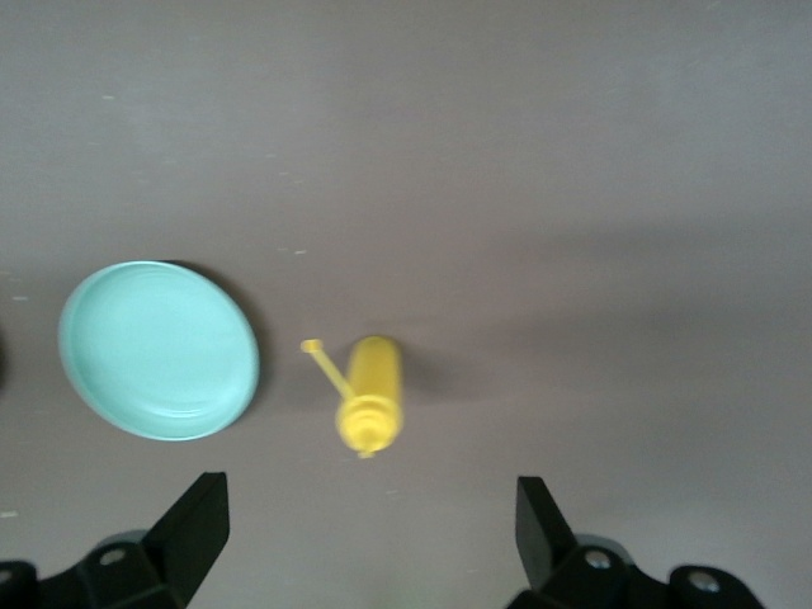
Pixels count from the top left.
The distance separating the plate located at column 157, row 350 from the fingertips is 17 inches.
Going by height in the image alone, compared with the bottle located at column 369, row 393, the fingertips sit lower.
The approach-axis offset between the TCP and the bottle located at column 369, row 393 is 9 inches.
